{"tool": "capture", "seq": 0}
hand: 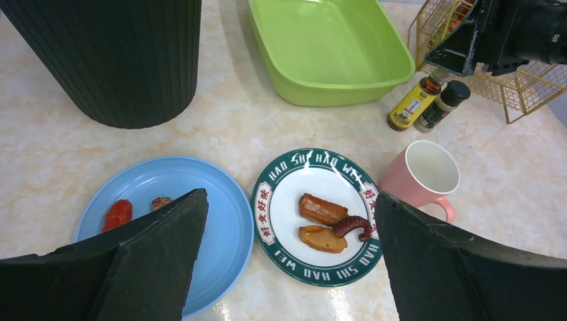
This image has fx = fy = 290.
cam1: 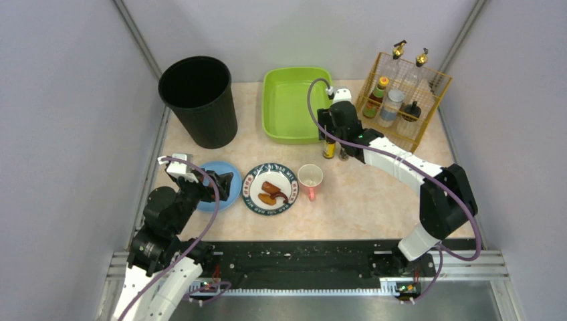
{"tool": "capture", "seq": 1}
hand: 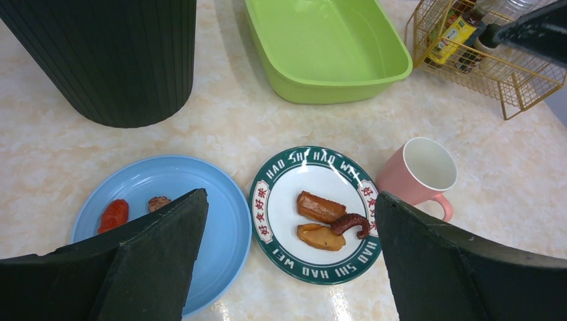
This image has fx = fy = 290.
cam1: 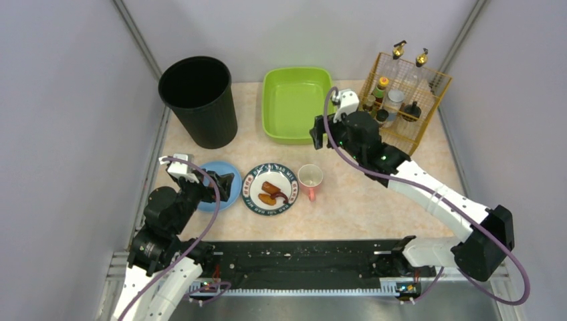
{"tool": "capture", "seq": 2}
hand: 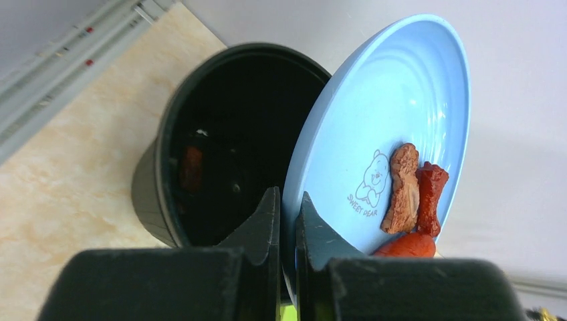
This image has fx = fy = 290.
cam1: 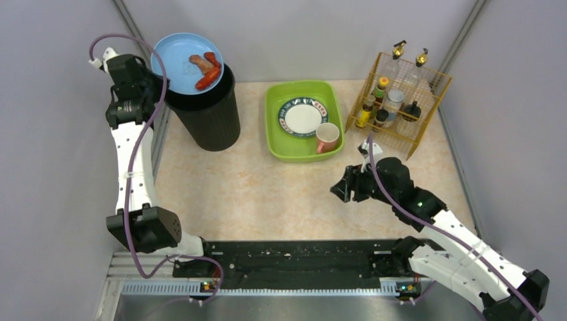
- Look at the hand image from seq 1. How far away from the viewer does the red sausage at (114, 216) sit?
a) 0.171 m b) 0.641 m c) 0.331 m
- c)
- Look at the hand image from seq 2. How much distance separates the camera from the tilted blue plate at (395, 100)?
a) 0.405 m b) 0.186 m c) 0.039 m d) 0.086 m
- b)
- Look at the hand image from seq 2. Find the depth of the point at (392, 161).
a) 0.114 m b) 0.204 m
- b)
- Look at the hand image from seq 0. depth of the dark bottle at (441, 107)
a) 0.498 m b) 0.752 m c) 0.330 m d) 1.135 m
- a)
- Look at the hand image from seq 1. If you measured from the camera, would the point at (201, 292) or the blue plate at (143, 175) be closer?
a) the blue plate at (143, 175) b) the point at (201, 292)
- b)
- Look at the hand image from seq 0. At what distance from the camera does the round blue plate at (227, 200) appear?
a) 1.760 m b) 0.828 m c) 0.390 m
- c)
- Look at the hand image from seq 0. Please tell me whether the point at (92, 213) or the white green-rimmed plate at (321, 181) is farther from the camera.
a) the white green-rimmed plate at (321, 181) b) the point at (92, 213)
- a)
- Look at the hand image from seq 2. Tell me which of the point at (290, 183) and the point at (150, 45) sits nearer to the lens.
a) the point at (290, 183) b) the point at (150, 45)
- a)
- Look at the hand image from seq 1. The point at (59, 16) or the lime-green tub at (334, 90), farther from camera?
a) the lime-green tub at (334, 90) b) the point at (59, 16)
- a)
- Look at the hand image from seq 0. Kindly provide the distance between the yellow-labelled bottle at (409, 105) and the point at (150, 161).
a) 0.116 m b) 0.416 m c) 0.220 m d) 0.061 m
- b)
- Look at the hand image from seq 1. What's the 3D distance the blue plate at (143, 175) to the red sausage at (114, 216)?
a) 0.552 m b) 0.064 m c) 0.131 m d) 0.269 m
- b)
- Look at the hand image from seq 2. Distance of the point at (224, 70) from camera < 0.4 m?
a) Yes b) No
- a)
